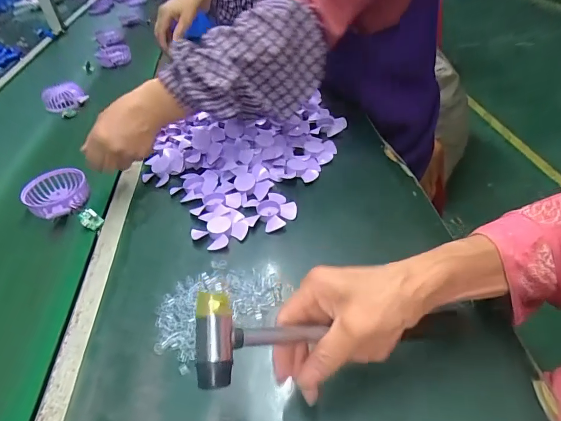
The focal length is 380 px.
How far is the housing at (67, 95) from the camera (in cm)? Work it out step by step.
Edge pixels: (45, 108), (88, 96)
True span ≈ 10.0 cm
Span in the image = sqrt((88 - 45)^2 + (108 - 96)^2) = 45 px
Depth = focal length * true span / span in the image = 380 * 10.0 / 45 = 84.4 cm
